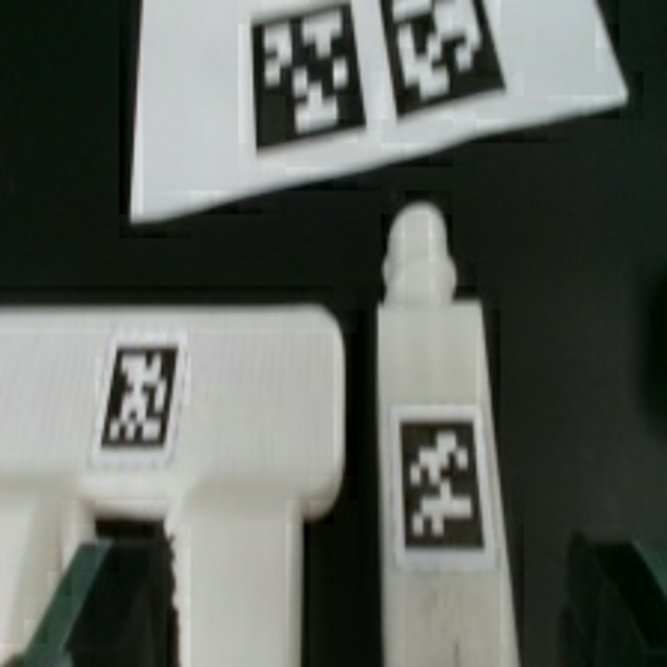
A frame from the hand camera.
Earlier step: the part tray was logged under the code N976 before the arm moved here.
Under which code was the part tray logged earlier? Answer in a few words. Code N976
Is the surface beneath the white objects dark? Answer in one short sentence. Yes, the surface is dark.
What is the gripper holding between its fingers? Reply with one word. Nothing
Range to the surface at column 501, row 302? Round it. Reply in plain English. 0.17m.
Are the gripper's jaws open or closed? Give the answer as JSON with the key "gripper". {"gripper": "open"}
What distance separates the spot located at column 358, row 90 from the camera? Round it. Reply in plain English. Estimated at 0.21m.
